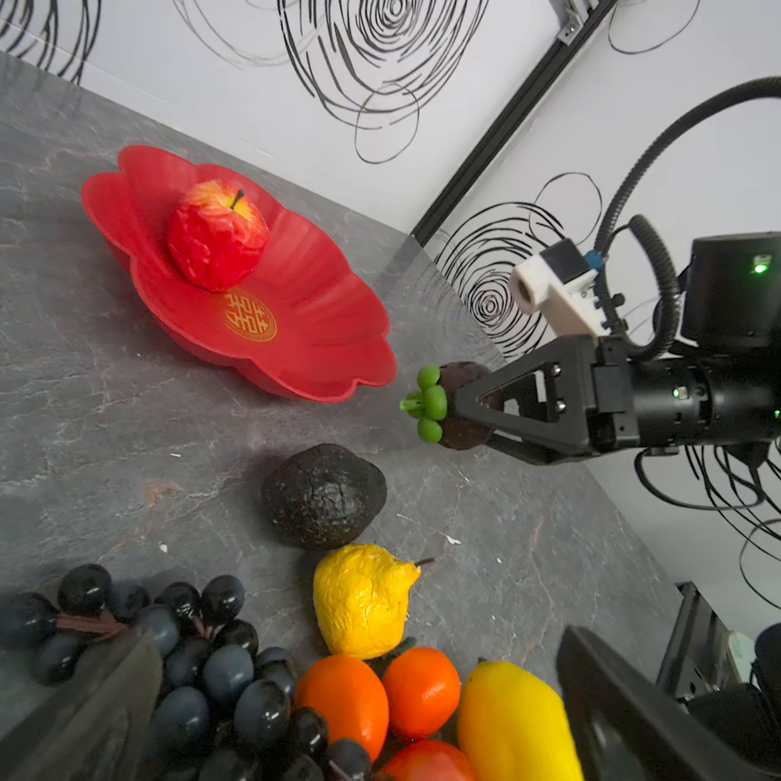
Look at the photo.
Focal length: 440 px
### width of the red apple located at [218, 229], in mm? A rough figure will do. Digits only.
73

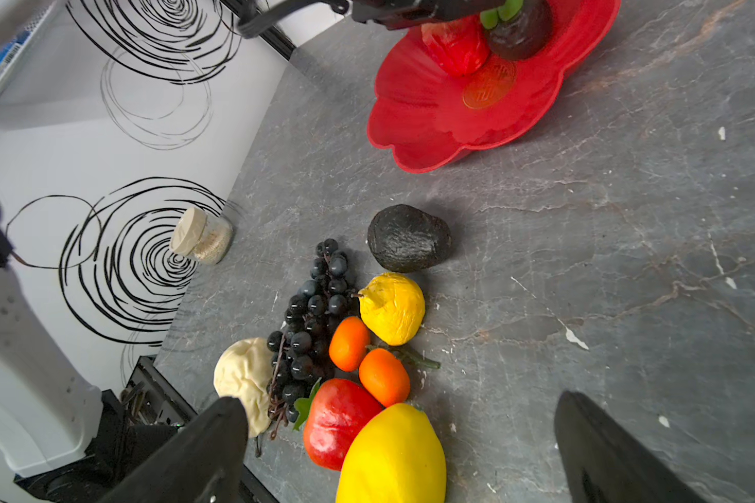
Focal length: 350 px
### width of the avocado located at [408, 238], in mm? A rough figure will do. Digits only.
71

